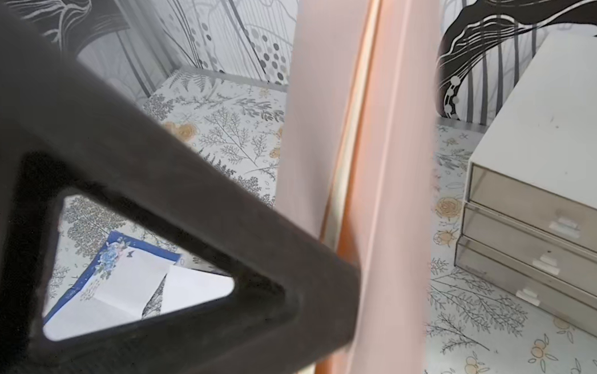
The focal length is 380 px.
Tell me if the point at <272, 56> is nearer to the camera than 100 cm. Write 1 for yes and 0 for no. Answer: 1
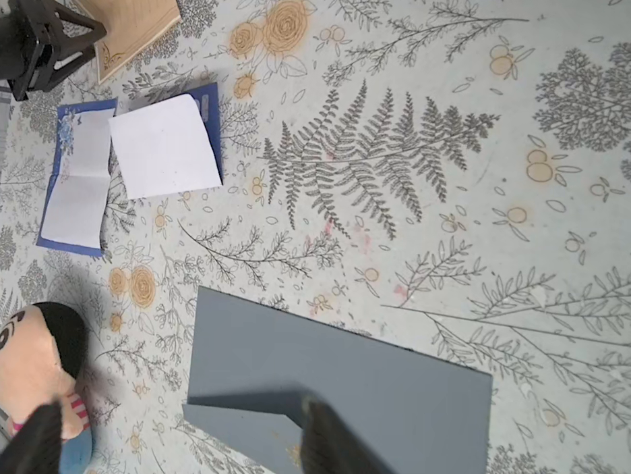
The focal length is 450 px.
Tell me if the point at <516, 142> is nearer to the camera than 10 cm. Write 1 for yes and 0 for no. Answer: 0
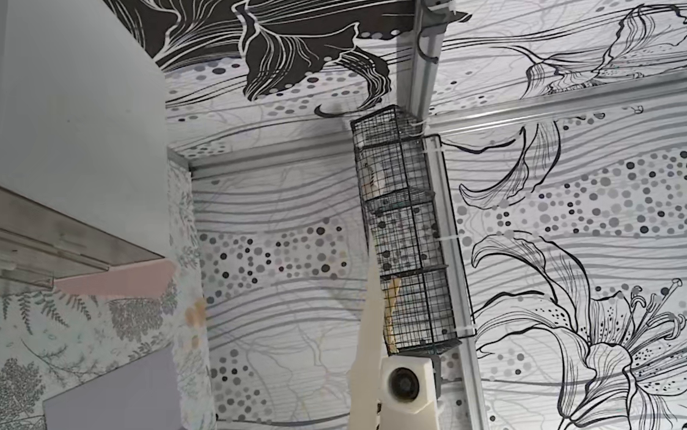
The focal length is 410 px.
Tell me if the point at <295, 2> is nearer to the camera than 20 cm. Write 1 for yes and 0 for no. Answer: 0
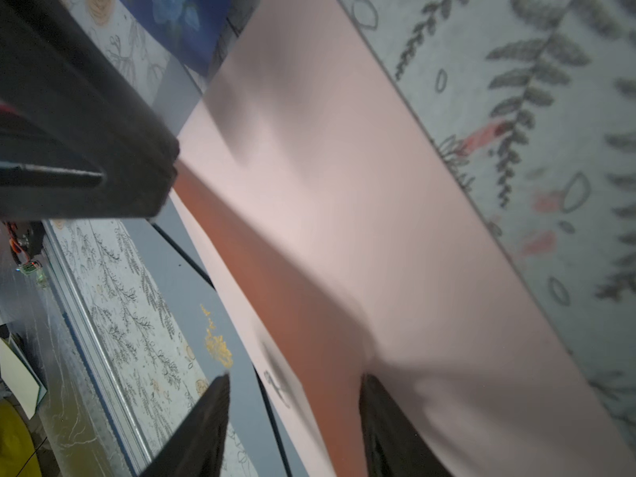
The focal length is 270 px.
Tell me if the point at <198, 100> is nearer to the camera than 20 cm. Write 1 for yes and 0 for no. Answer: 1
